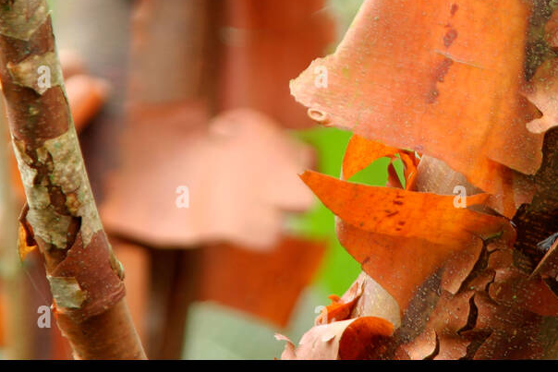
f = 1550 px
<question>Report the point-to-point distance between the orange bark flake near (435, 75) and pixel (311, 42).</question>
<answer>~252 mm</answer>
<question>At what distance from the camera does pixel (251, 202) appear?</question>
<answer>~594 mm</answer>
<question>If you measured straight from pixel (464, 297) to pixel (251, 202) with a ruler, what would you get?</question>
<answer>~191 mm</answer>
<question>depth of the orange bark flake near (435, 75)</question>
<answer>~415 mm</answer>
<question>In this picture, how far from the camera is pixel (311, 42)?</question>
<answer>~660 mm</answer>
<question>Tell me the distance from the viewpoint to pixel (535, 44).</question>
<answer>~409 mm</answer>
<question>At what distance from the camera does pixel (464, 297) appear?</question>
<answer>~421 mm</answer>
